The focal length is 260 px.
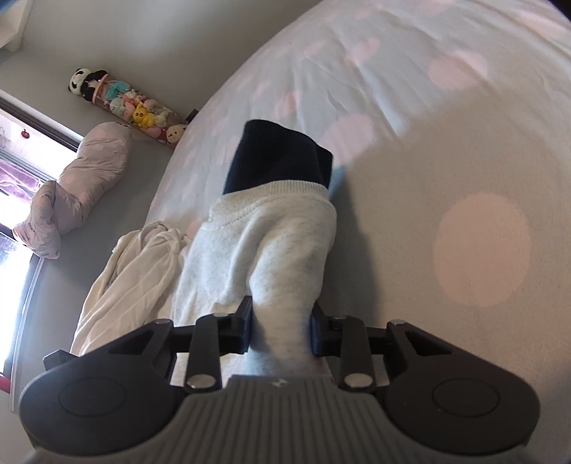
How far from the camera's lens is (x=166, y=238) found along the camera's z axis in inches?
17.31

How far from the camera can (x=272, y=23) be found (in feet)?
4.05

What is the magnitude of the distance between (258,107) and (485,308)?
1.663ft

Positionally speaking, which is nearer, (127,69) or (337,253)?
(337,253)

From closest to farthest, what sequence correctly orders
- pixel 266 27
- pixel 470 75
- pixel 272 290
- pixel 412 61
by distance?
1. pixel 272 290
2. pixel 470 75
3. pixel 412 61
4. pixel 266 27

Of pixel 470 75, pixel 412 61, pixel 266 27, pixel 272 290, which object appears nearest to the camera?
pixel 272 290

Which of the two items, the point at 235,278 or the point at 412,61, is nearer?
the point at 235,278

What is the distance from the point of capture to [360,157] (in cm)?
23.3

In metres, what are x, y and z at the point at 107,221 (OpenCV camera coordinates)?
(-1.108, -0.120, 1.448)

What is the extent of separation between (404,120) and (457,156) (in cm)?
7.2

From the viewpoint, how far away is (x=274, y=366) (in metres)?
0.10

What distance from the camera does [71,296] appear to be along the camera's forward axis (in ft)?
3.77

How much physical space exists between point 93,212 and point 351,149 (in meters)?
1.67

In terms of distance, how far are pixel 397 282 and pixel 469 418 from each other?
5.23 inches

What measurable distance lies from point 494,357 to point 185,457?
148 millimetres

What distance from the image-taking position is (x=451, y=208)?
152mm

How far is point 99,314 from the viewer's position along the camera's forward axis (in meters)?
0.40

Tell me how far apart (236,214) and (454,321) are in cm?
14.7

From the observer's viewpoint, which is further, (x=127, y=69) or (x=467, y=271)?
(x=127, y=69)

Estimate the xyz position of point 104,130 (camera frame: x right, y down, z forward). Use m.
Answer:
(-1.216, -0.755, 1.433)

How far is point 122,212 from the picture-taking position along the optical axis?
1.56 meters

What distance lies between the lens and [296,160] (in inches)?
6.58

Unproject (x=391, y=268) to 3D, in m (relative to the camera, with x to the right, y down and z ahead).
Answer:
(0.076, 0.020, 0.171)
